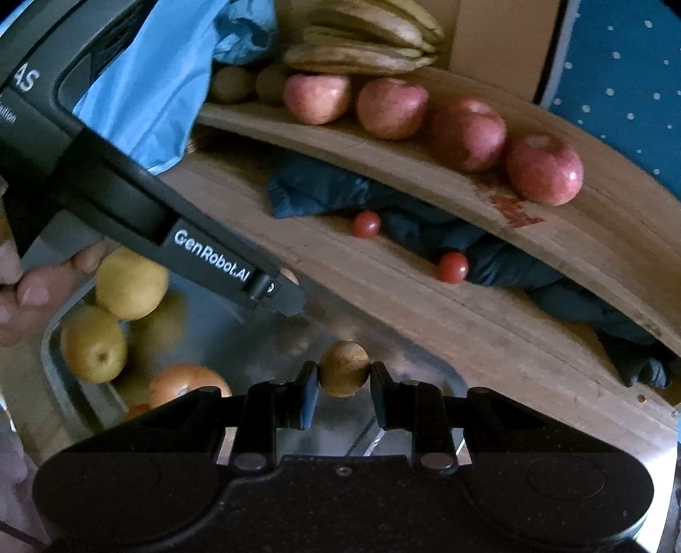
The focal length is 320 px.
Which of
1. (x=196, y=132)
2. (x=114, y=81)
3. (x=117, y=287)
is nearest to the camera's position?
(x=117, y=287)

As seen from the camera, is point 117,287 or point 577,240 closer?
point 117,287

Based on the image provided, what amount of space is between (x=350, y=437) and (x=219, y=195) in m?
0.27

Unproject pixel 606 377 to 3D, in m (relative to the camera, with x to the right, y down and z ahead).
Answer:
(0.230, 0.072, 0.205)

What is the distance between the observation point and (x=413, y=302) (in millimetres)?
245

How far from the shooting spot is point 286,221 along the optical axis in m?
0.29

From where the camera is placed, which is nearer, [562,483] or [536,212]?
[562,483]

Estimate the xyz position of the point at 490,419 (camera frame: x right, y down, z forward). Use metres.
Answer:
(0.037, 0.032, 0.072)

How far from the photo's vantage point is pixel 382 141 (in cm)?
26.6

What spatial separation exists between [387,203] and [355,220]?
1.28 inches

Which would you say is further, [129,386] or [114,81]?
[114,81]

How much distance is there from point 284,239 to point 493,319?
0.19m

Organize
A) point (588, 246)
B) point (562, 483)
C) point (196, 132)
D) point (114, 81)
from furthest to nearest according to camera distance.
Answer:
point (196, 132), point (114, 81), point (588, 246), point (562, 483)

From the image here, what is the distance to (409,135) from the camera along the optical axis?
0.26m

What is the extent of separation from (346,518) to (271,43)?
15.80 inches

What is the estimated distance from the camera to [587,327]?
0.770ft

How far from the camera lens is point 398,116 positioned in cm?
23.5

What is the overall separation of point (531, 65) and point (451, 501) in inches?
12.53

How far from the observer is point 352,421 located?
0.19 meters

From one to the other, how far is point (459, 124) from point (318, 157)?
125 mm

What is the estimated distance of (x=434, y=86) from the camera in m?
0.25

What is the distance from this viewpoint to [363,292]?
0.25m

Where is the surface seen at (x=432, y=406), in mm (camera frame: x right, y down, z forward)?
(24, 31, 82)
